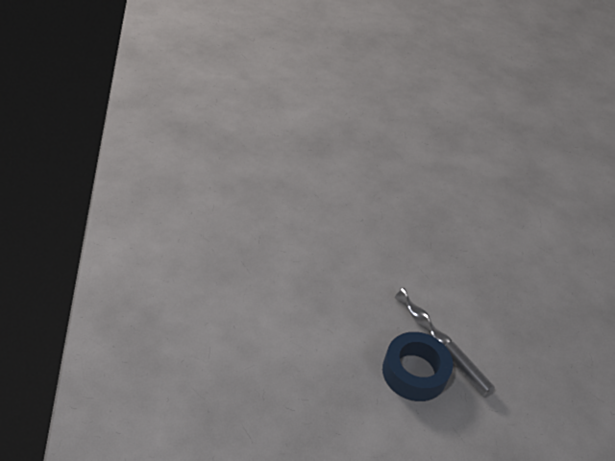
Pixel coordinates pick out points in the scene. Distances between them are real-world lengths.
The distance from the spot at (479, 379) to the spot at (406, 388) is 2.3 in.
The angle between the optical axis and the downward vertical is 44°.
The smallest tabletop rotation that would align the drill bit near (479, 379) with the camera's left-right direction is 55°.
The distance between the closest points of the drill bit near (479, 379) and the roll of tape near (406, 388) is 0.2 in.
